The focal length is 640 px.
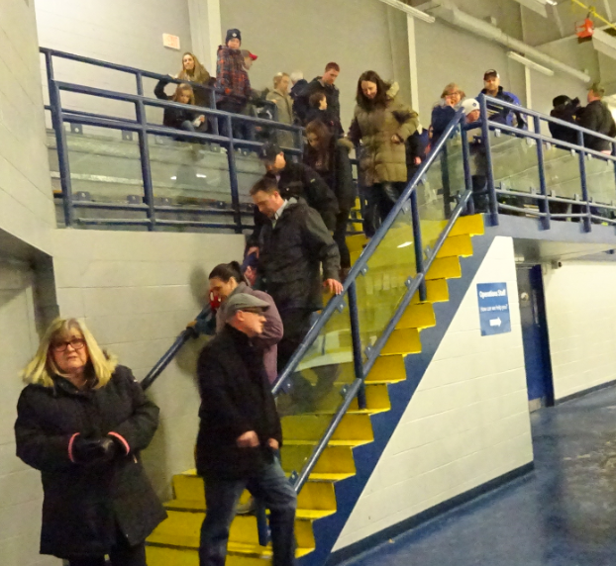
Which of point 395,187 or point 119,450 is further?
point 395,187

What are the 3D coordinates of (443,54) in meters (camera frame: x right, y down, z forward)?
(2.20, -3.72, 10.35)

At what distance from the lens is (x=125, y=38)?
676cm

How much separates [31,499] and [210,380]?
1.63 m

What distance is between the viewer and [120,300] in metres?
3.95

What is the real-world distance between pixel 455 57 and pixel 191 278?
792 cm

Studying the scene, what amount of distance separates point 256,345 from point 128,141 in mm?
2476

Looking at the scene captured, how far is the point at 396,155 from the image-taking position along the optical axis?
490 centimetres

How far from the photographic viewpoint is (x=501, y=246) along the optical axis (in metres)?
5.00

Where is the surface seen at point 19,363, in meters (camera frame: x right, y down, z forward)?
(-1.61, 0.45, 3.54)

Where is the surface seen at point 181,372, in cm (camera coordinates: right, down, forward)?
(-85, 60, 425)

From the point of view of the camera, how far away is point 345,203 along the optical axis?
457 cm

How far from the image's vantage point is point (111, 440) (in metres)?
2.24

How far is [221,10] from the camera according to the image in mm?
7371

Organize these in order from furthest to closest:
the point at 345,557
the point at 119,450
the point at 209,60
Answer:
1. the point at 209,60
2. the point at 345,557
3. the point at 119,450

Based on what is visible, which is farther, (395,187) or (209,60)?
(209,60)

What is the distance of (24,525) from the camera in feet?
11.1

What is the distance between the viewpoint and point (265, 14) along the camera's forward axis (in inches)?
313

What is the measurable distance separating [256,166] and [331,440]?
2471mm

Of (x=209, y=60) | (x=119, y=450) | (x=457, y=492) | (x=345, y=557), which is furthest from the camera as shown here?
(x=209, y=60)

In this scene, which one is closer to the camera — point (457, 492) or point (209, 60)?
point (457, 492)

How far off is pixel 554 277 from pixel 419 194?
4.50m

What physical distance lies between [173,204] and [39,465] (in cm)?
274
